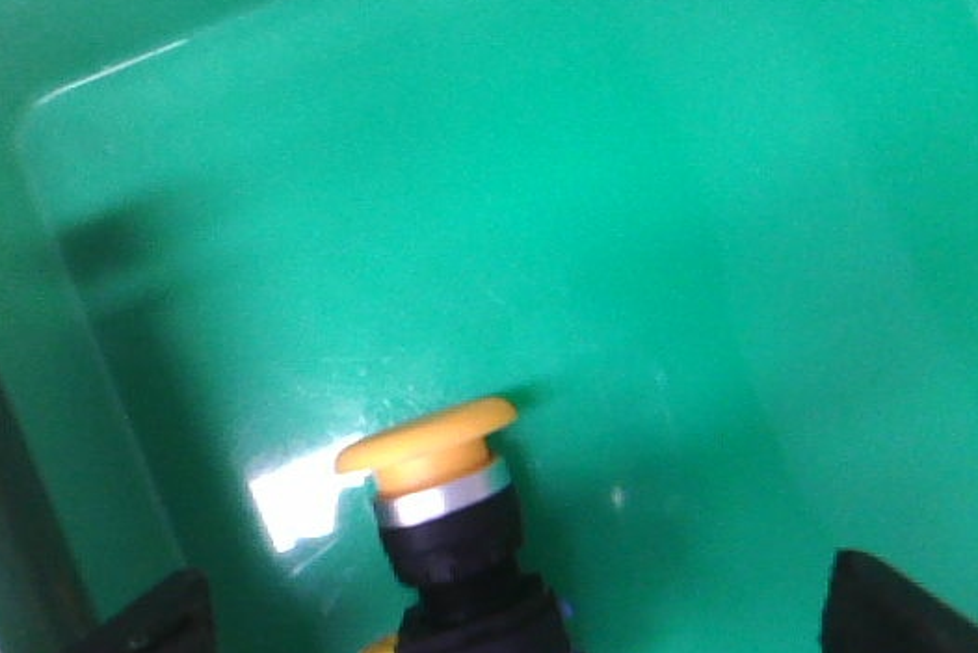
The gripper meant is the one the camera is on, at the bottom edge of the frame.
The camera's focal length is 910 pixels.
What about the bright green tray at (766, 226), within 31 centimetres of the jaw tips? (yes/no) yes
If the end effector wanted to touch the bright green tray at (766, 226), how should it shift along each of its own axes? 5.7 centimetres right, 2.9 centimetres up, 12.2 centimetres forward
